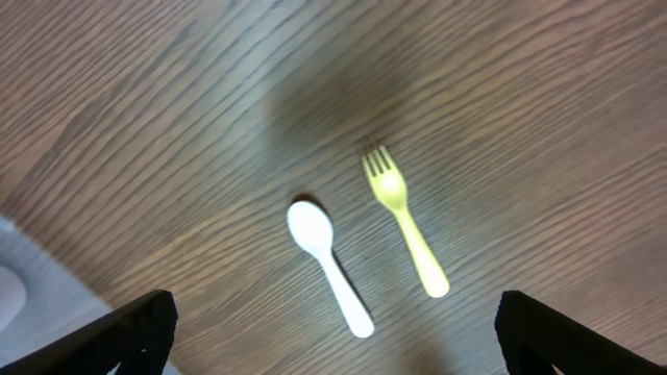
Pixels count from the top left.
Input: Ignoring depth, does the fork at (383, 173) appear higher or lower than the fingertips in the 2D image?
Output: In the 2D image, the fork at (383, 173) appears higher than the fingertips.
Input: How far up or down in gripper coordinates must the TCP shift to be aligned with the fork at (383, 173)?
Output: You'd move 3.1 cm down.
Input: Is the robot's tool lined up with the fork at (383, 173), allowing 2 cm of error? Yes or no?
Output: no
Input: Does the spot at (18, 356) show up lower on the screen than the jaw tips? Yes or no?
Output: Yes.
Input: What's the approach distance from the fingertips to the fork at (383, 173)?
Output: Around 17.7 cm forward.
